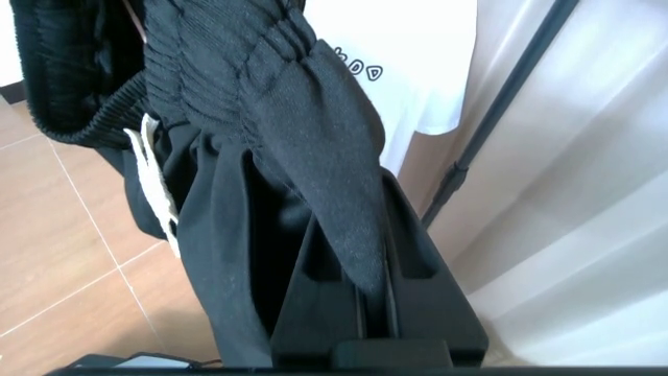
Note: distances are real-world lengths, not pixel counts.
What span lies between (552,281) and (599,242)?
0.681 feet

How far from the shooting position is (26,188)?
4.301ft

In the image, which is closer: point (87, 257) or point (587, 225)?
point (587, 225)

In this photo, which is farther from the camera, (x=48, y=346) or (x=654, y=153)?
(x=48, y=346)

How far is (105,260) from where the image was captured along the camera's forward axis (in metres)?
1.20

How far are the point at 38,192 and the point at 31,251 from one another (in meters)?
0.26

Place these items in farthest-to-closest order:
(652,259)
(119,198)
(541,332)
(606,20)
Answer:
(119,198), (541,332), (652,259), (606,20)

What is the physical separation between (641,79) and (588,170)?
0.590ft

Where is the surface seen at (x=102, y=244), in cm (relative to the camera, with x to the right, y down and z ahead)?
(-84.1, 21.0, 122.4)

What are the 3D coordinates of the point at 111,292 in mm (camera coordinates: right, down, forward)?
(-754, 360, 1138)

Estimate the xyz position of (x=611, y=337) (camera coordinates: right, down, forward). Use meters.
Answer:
(0.658, 0.353, 0.780)

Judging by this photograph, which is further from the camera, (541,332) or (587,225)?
(541,332)

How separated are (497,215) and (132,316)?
1164 millimetres

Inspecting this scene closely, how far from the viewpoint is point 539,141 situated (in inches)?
24.73

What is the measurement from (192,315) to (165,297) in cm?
12.0

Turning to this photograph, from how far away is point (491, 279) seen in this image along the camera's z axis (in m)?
1.00

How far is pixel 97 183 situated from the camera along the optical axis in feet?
4.45

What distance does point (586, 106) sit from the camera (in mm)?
530

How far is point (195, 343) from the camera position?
42.74 inches

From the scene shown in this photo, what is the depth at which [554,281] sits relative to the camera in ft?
2.70

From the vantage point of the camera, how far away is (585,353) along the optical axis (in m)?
0.87

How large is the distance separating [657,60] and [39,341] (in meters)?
1.60

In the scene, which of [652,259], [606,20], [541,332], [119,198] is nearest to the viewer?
[606,20]
